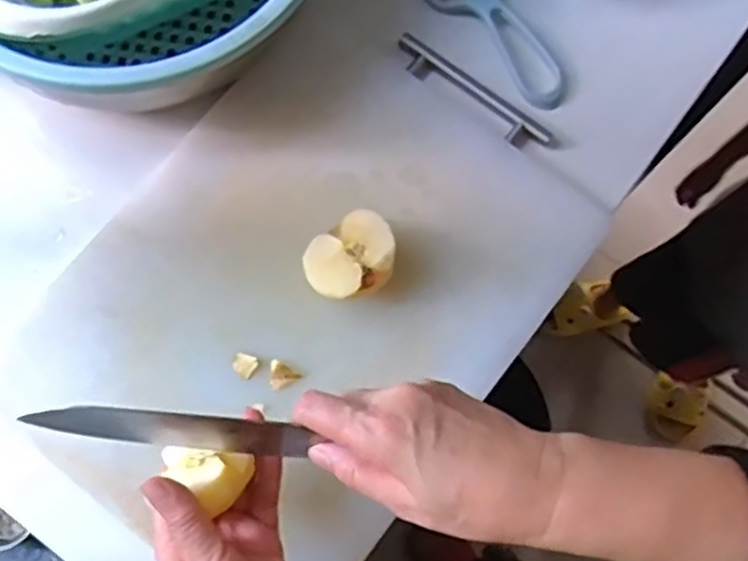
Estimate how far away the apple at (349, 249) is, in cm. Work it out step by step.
Opposite edges: (302, 255), (395, 255)
Physical size ~ 6.6 cm
Size in the image = 395 - 302 = 93 px
Focal length ~ 740 px
Depth = focal length * physical size / size in the image = 740 * 6.6 / 93 = 52.5 cm
